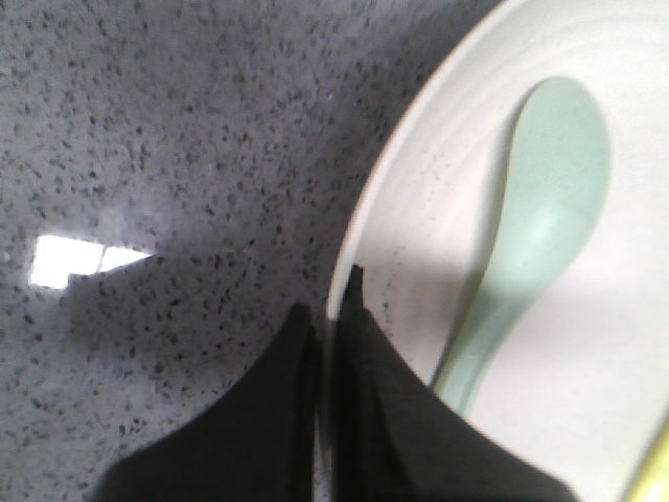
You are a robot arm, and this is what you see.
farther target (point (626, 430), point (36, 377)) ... point (626, 430)
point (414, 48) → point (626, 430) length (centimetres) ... 16.1
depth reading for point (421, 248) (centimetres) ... 16.1
